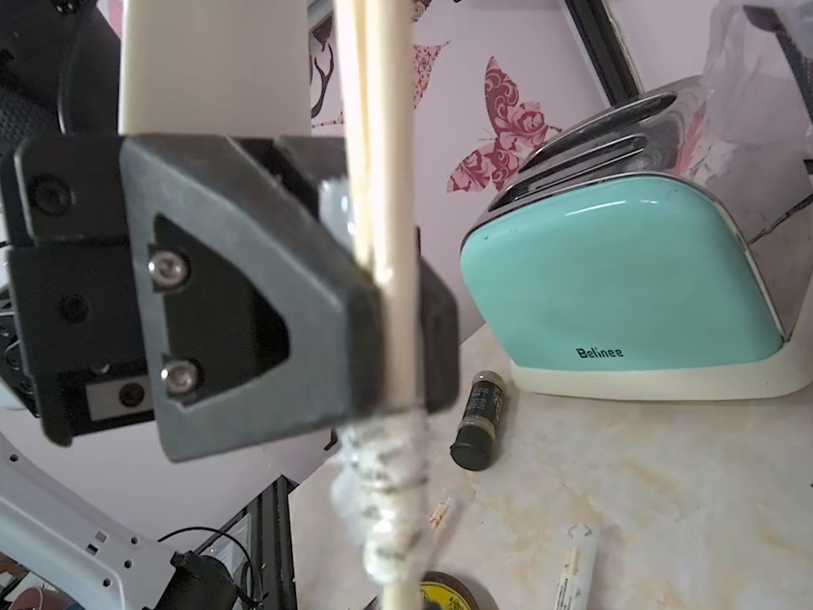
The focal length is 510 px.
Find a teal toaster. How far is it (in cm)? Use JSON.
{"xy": [647, 258], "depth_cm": 36.7}
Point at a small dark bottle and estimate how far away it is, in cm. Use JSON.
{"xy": [474, 446], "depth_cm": 52.1}
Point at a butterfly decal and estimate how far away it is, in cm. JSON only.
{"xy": [515, 115], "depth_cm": 73.9}
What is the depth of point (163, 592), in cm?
43.2
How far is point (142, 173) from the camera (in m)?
0.10
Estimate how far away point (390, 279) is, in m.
0.07
